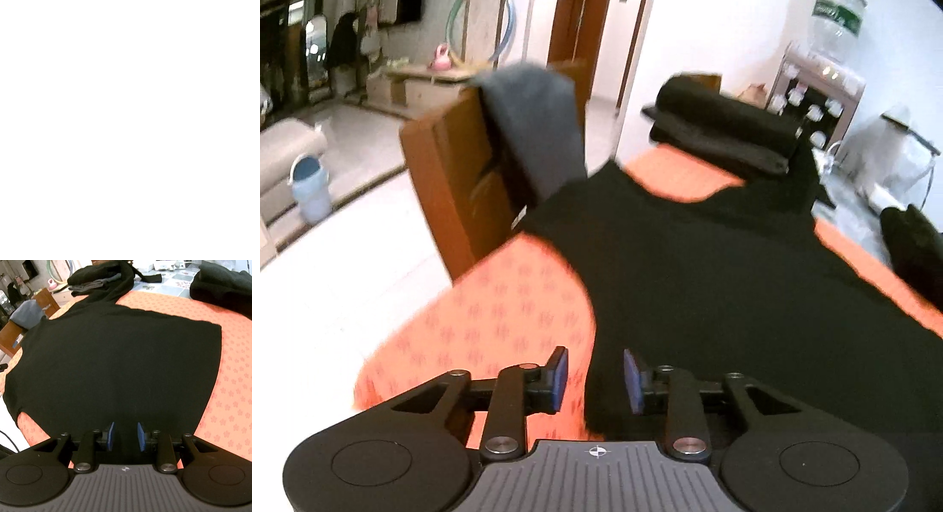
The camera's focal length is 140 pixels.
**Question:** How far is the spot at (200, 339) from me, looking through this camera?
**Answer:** 27.0 centimeters.

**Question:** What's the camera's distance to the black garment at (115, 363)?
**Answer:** 28.5 centimeters.

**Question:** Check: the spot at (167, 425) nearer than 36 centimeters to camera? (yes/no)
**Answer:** Yes.

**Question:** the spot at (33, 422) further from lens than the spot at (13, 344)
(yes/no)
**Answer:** No.

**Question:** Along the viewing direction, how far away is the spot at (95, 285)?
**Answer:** 50.2 centimeters.

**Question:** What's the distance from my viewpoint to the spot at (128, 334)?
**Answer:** 31.7 centimeters.

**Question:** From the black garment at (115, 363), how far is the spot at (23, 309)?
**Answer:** 62.9 centimeters.

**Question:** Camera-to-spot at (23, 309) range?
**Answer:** 50.5 centimeters.

